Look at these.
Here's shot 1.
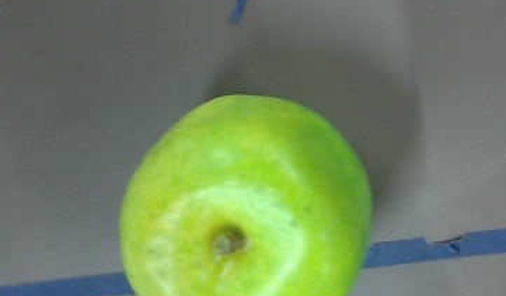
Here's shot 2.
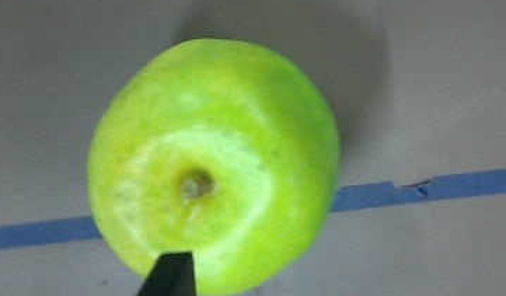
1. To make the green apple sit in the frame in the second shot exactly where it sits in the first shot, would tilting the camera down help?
no
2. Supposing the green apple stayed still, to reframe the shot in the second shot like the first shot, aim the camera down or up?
up
